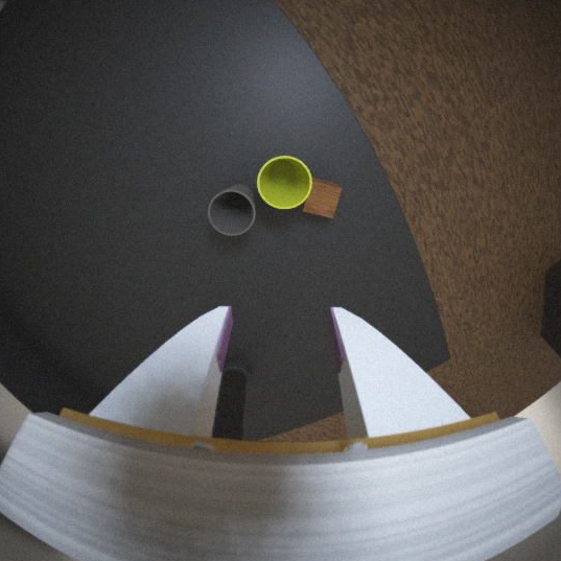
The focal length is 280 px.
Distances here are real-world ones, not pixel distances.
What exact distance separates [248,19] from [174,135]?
24.7 cm

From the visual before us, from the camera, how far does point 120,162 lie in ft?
1.43

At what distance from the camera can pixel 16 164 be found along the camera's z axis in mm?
404

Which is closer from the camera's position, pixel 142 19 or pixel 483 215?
pixel 142 19

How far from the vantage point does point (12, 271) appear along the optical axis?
0.54 m

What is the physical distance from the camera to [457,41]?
855 mm

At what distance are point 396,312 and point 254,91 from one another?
0.56 m

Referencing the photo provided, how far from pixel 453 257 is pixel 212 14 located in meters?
1.70

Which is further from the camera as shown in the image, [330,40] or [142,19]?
[330,40]

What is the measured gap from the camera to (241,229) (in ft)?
1.35

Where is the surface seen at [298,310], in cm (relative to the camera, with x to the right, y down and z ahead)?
(3.9, 6.6, 60.9)

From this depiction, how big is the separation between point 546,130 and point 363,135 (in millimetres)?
1851

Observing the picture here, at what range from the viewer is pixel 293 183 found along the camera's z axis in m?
0.46

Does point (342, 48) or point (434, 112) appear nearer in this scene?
point (342, 48)

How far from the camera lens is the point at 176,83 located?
374mm

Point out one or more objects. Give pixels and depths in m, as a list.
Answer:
- cube (322, 199): 0.436 m
- cup (284, 182): 0.468 m

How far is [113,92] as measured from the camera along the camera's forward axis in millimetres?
367

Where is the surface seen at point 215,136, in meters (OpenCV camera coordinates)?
(-0.112, -0.248, 0.427)
